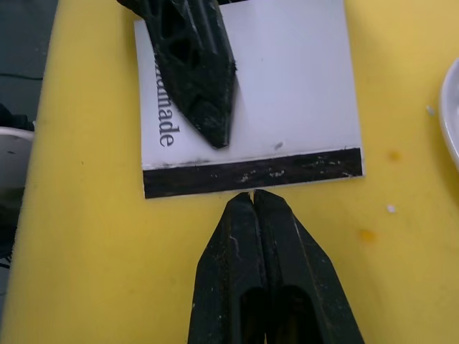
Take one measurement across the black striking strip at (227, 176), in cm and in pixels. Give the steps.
Physical size: about 8.5 cm
Edge pixels: (144, 185), (361, 162)
Size in pixels = sqrt((361 - 144)^2 + (185 - 162)^2) = 218 px
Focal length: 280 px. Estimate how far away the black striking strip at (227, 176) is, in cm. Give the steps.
Depth = focal length * physical size / size in pixels = 280 * 8.5 / 218 = 10.9 cm
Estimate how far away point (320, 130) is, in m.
0.112
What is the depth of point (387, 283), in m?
0.100
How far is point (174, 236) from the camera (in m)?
0.104
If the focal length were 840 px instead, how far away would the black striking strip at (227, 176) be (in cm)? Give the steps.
Depth = focal length * physical size / size in pixels = 840 * 8.5 / 218 = 32.8 cm
